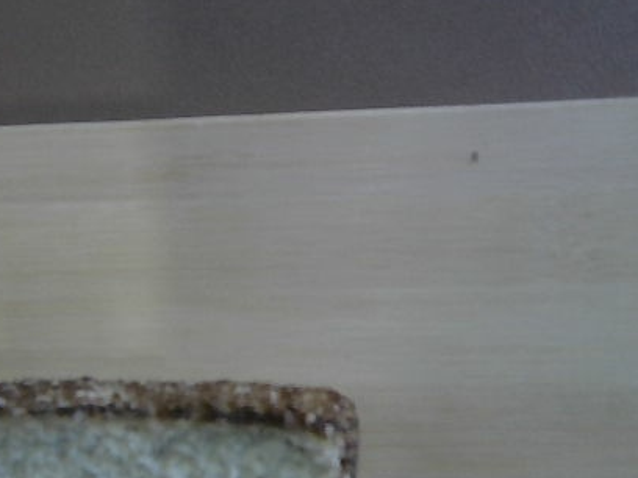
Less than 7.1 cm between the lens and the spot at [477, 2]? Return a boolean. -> False
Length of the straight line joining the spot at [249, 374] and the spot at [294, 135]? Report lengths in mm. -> Approx. 49 mm
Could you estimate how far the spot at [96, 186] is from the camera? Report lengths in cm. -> Approx. 14.9 cm
